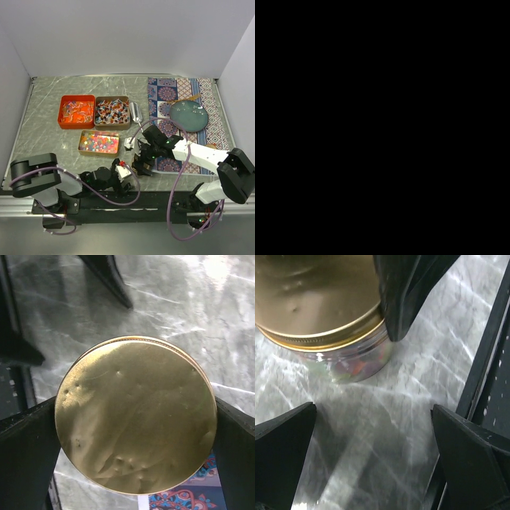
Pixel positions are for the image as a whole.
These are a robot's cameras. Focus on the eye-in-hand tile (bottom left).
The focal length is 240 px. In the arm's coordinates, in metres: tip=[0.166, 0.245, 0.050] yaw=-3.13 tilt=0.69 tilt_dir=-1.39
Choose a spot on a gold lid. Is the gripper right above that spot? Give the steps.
Gold lid: pixel (135, 421)
Going straight down, the gripper lands at: (136, 400)
Gap right in the image ≈ 0.006 m
Gap up in the image ≈ 0.002 m
Image right, in the arm's axes = (cos(yaw), sin(yaw)) = (cos(-3.13), sin(-3.13)) = (-1.000, -0.012)
Image up, in the arm's axes = (-sin(yaw), cos(yaw)) = (0.012, -1.000)
Move = gap right × image right + gap up × image up = 0.006 × (-1.000, -0.012) + 0.002 × (0.012, -1.000) = (-0.006, -0.002) m
Goal = tip + move = (0.166, 0.245) + (-0.006, -0.002) = (0.160, 0.243) m
Length of the move = √((-0.006)² + (-0.002)²) = 0.006 m
Lined up (within 0.02 m)? 0.006 < 0.02, so yes
